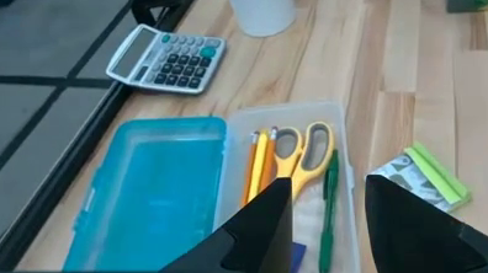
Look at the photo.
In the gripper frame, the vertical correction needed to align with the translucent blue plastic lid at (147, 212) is 18.9 centimetres down.
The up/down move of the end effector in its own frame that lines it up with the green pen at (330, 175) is 13.6 centimetres down.
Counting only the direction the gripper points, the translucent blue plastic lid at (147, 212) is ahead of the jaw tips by 28.8 centimetres.
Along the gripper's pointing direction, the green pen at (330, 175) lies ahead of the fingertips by 27.7 centimetres.
